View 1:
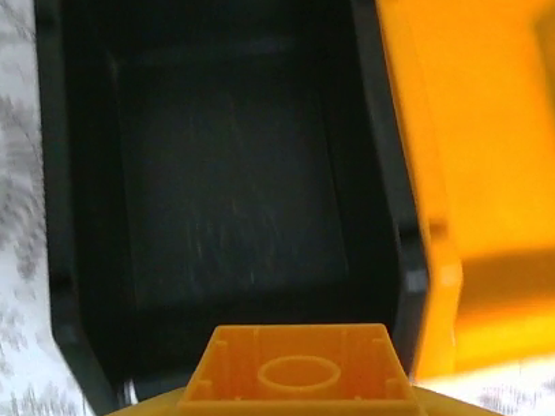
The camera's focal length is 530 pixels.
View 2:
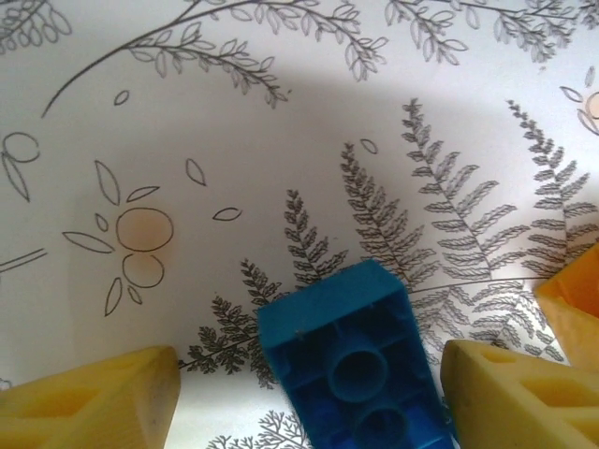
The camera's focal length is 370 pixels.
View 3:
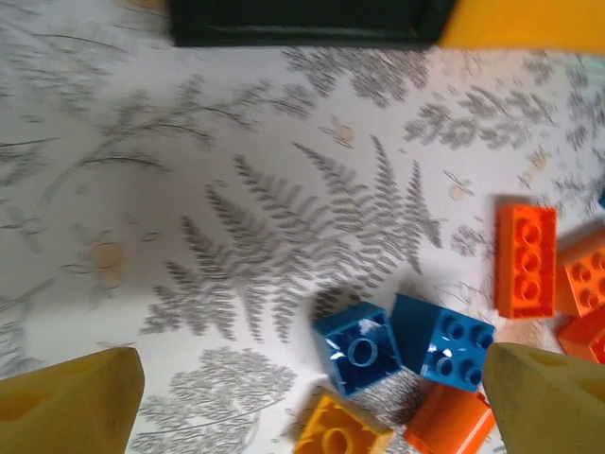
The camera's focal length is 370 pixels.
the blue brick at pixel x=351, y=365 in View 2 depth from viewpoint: 7.8 cm
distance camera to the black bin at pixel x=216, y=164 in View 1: 25.4 cm
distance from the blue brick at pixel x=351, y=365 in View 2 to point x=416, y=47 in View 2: 7.6 cm
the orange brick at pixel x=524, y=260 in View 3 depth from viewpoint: 21.2 cm
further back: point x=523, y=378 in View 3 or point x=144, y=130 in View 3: point x=144, y=130 in View 3
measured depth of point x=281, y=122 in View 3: 18.0 cm
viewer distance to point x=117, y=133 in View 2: 8.1 cm
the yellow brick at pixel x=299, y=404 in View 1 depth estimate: 7.5 cm
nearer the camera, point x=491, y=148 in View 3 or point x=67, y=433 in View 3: point x=67, y=433 in View 3
